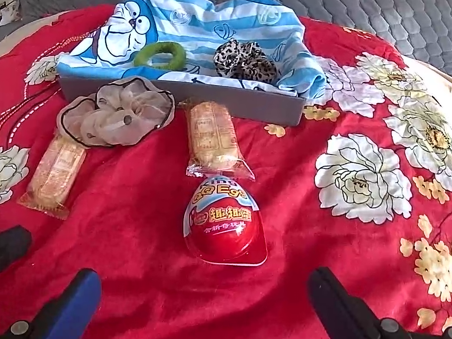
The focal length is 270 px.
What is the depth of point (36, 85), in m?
0.320
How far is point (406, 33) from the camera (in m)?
0.473
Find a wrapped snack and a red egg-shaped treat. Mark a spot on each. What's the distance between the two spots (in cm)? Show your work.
Wrapped snack: at (214, 139), depth ≈ 22.0 cm
Red egg-shaped treat: at (225, 224), depth ≈ 16.2 cm
Gap across the image ≈ 6.4 cm
Depth gap = 22.0 - 16.2 = 5.8 cm
Distance = √(gap across the image² + depth gap²) = √(6.4² + 5.8²) = 8.6 cm
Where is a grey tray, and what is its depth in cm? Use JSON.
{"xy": [244, 102], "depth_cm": 26.1}
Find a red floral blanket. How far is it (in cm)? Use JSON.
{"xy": [209, 326], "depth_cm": 15.4}
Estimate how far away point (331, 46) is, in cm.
38.2
